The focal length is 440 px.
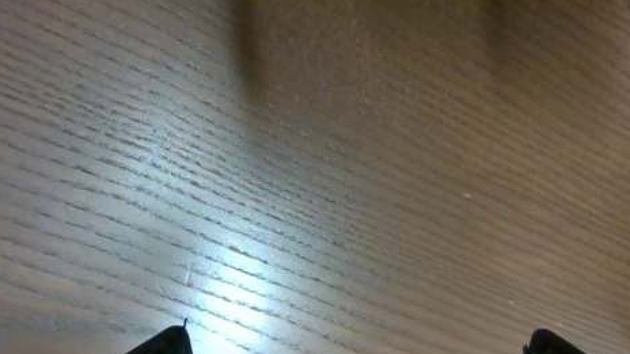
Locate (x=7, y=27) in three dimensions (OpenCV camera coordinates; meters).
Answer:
(-0.088, -0.043, 0.137)

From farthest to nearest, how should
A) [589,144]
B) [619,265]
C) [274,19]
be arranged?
1. [619,265]
2. [589,144]
3. [274,19]

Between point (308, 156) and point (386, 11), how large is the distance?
0.177ft

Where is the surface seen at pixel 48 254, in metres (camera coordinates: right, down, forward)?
(-0.093, 0.027, 0.163)

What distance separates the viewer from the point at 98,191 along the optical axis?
15.6 cm

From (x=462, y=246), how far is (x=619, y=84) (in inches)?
3.31

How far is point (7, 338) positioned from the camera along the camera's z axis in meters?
0.173

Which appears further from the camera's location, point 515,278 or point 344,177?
point 515,278

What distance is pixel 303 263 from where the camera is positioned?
0.170 m

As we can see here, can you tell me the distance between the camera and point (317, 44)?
143mm

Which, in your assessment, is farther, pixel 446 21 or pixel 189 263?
pixel 189 263

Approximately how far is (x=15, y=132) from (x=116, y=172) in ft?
0.101

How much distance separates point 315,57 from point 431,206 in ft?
0.228

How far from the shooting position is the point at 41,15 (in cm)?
13.6

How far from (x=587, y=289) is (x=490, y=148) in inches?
3.45

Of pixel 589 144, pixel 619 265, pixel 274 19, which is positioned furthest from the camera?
pixel 619 265

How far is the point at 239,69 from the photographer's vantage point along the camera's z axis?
0.145 m

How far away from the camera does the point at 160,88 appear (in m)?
0.145

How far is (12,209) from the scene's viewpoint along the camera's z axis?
0.156 meters

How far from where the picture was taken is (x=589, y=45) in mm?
148

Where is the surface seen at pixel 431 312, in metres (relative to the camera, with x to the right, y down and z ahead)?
(0.050, 0.058, 0.182)
